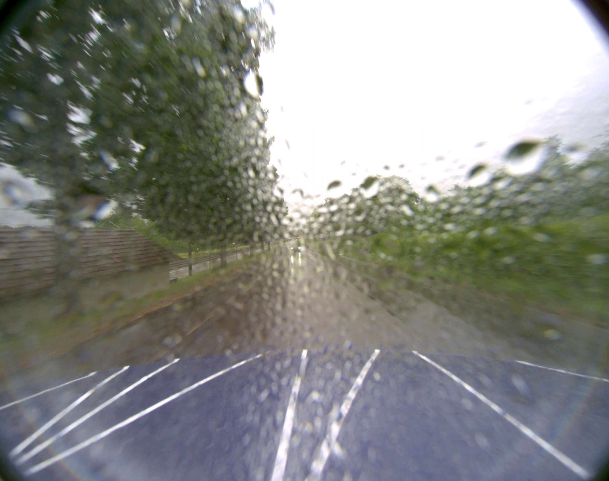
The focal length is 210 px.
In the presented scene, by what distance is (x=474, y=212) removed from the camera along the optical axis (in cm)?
1617

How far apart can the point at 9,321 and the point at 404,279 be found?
563 inches

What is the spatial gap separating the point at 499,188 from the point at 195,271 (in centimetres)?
3105

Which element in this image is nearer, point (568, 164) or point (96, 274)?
point (96, 274)

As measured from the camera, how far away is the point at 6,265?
6.64 m

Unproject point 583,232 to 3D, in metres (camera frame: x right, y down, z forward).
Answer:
(7.16, -0.26, 5.51)

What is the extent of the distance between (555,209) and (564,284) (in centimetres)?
1226

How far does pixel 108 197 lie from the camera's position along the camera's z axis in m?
4.71

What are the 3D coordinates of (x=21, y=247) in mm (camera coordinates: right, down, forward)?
(-10057, 170, 7571)

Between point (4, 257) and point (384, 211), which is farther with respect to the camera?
point (384, 211)

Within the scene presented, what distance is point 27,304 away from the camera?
21.3 feet

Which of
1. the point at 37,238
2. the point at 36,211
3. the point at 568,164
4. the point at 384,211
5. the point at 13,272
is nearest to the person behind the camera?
the point at 36,211

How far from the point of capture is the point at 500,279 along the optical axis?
21.0 feet

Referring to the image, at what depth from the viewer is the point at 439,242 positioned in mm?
10180

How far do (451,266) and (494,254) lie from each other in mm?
2120

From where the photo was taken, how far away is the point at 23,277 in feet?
21.6

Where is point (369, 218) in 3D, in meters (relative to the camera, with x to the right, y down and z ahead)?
(10.86, -4.23, 36.54)

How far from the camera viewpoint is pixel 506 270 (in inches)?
235

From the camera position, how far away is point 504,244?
6.28m

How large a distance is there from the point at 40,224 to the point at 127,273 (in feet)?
19.6

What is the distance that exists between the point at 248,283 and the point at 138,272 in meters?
5.67

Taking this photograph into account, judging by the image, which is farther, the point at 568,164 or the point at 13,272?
the point at 568,164

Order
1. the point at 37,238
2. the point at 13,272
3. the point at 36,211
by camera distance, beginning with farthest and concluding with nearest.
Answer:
the point at 37,238, the point at 13,272, the point at 36,211
